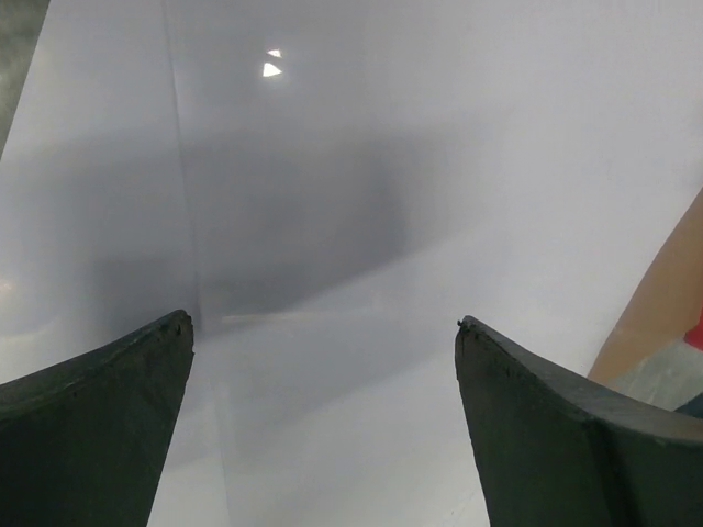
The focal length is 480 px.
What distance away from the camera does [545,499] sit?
0.275 feet

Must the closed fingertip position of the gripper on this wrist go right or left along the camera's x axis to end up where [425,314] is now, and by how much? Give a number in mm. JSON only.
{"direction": "right", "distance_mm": 40}

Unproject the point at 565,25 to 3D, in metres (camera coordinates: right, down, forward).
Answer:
(0.085, -0.095, 0.190)

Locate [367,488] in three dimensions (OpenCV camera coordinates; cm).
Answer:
(0.8, 11.0, 23.1)

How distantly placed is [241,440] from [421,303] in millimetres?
91

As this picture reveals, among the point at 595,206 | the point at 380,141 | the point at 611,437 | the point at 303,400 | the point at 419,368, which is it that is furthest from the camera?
the point at 595,206

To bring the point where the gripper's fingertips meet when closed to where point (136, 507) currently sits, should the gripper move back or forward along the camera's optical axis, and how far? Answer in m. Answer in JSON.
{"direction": "back", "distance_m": 0.041}

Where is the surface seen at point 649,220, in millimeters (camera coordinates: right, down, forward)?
(168, -24, 269)

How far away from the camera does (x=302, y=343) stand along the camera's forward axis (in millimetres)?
179

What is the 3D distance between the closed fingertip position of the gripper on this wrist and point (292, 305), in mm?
26

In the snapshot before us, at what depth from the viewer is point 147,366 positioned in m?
0.11

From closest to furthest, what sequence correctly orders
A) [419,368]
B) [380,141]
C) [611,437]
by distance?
[611,437]
[380,141]
[419,368]

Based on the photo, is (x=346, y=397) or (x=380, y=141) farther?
(x=346, y=397)

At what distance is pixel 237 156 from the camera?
0.15 meters

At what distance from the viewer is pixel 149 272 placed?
0.480 feet

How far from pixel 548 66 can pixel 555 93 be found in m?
0.01

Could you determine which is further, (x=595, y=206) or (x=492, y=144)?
(x=595, y=206)

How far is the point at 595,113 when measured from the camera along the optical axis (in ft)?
0.71

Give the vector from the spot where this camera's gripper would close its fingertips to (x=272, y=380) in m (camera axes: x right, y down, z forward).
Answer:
(-0.021, 0.027, 0.033)

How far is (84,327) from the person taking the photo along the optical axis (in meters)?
0.14

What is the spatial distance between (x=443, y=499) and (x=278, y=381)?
0.15 m

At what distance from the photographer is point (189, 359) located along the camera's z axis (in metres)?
0.14

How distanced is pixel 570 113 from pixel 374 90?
0.10 m

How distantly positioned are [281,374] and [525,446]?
109mm

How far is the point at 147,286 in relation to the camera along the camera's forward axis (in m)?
0.15

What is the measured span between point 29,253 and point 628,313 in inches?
12.18

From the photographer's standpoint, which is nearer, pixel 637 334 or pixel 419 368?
pixel 419 368
